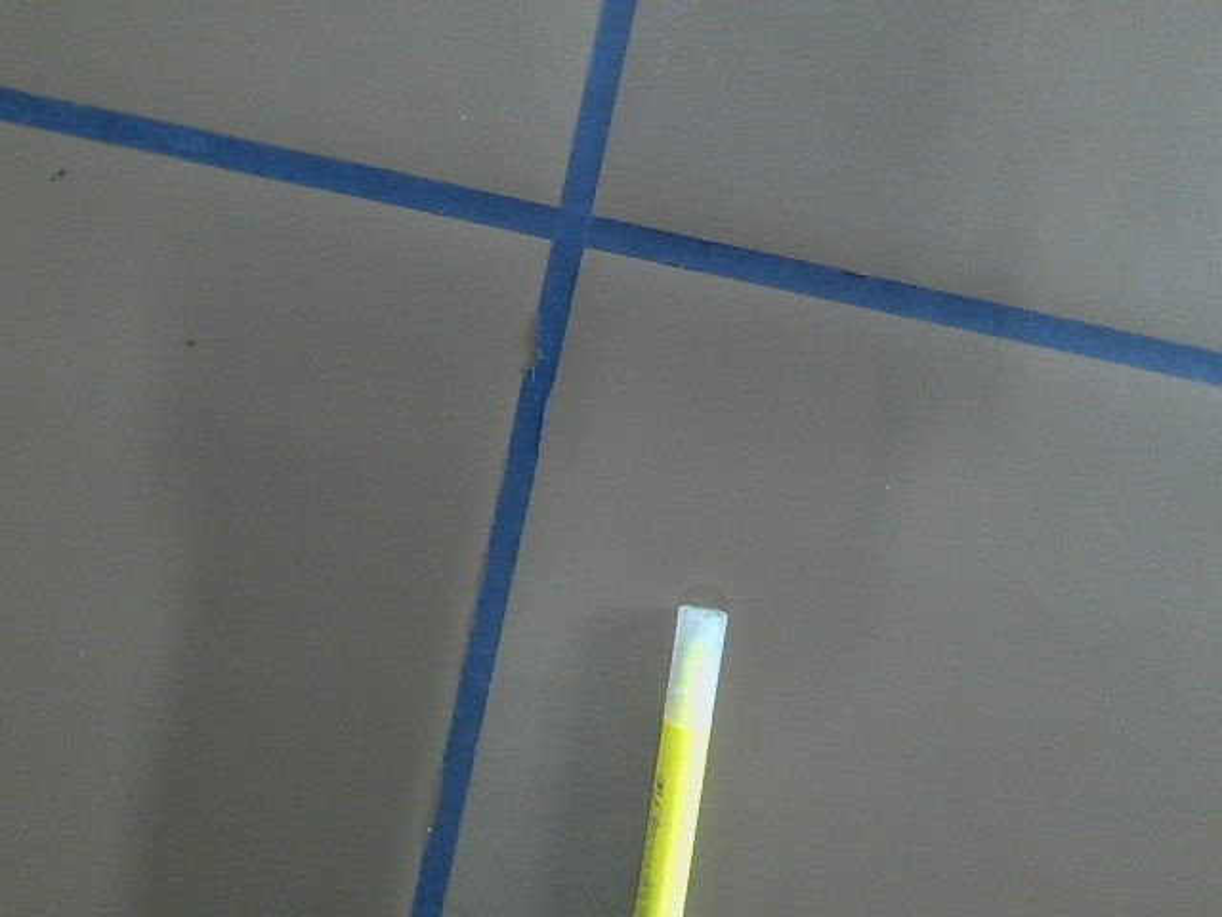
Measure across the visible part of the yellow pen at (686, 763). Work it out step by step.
True size ≈ 1.4 cm
Endpoints: (658, 760), (703, 766)
Apparent size = √((703 − 658)² + (766 − 760)²) = 45 px
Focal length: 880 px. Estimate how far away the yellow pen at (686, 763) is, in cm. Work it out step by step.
Distance from the camera = focal length × true size / apparent size = 880 × 1.4 / 45 = 27.4 cm
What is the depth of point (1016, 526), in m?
0.282
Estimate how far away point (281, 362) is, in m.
0.278
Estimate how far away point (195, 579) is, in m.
0.283
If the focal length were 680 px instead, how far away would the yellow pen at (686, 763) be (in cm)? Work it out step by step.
Distance from the camera = focal length × true size / apparent size = 680 × 1.4 / 45 = 21.2 cm
